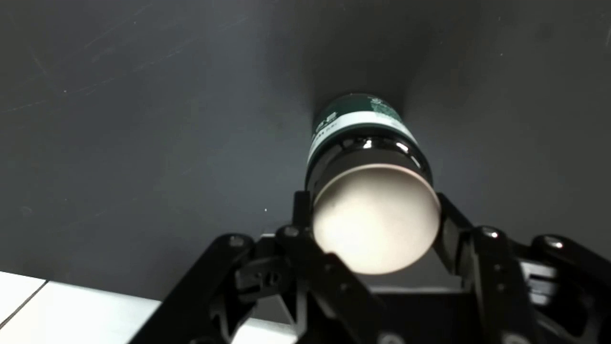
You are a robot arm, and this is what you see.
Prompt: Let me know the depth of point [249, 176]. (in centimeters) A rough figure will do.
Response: 27 centimeters

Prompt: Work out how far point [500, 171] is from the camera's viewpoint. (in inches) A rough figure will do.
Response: 10 inches

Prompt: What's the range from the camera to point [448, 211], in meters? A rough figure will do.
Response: 0.14 meters

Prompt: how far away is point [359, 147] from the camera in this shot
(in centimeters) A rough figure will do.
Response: 16 centimeters

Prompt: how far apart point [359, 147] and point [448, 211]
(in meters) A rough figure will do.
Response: 0.05 meters

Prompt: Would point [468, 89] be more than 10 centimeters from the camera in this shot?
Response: yep

